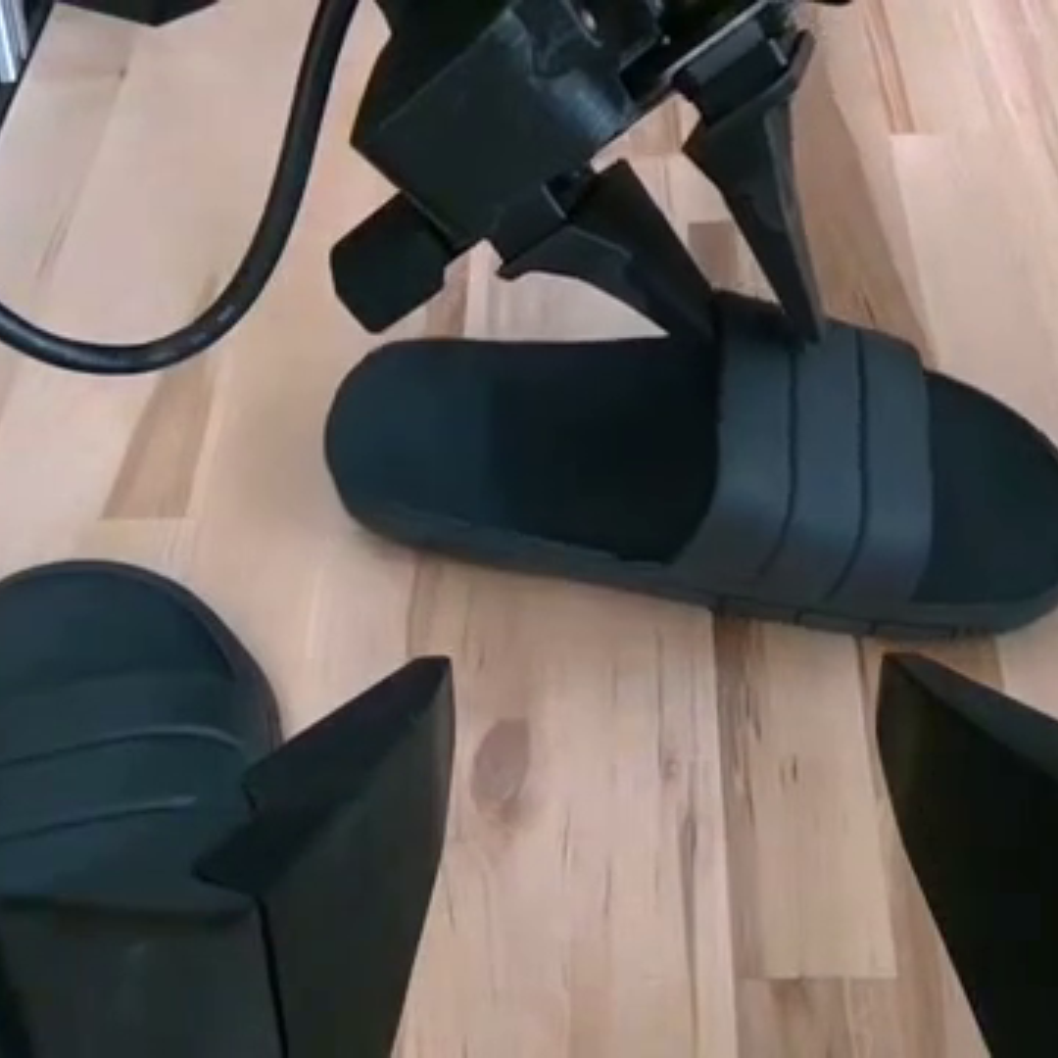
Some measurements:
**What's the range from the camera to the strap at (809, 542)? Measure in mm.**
about 268 mm

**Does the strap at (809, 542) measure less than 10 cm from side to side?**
yes

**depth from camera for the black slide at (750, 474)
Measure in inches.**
about 10 in

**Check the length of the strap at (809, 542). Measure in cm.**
about 9 cm

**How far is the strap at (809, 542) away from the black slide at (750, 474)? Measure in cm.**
about 3 cm

